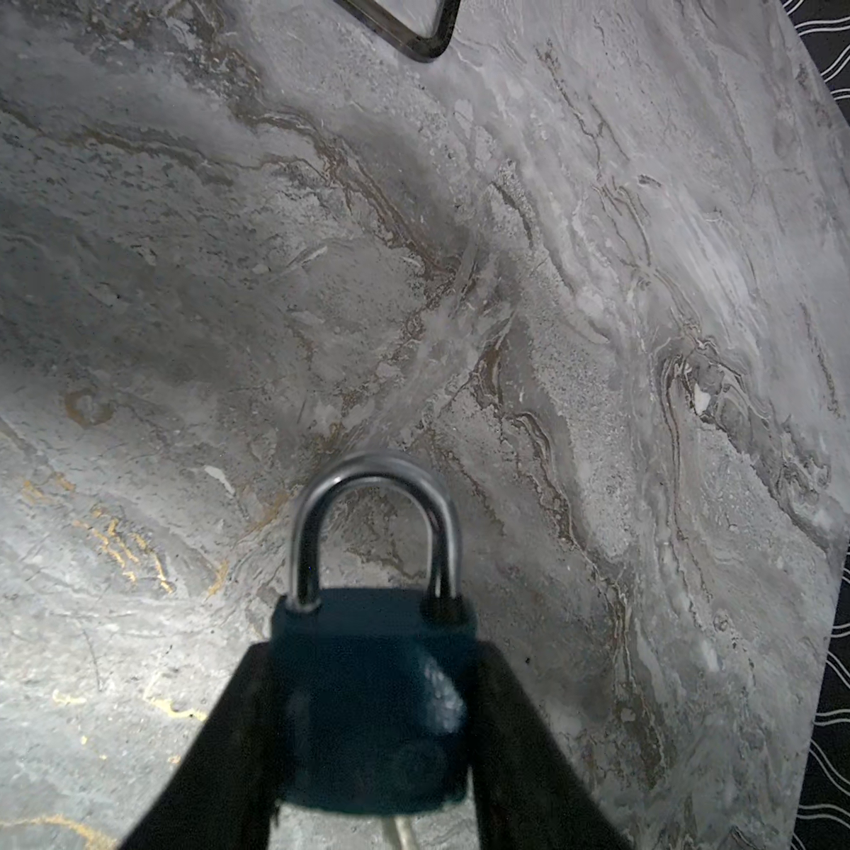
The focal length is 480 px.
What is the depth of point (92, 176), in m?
0.162
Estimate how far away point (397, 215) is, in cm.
21.8
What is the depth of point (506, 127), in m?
0.247
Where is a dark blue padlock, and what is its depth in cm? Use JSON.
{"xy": [370, 650], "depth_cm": 8.1}
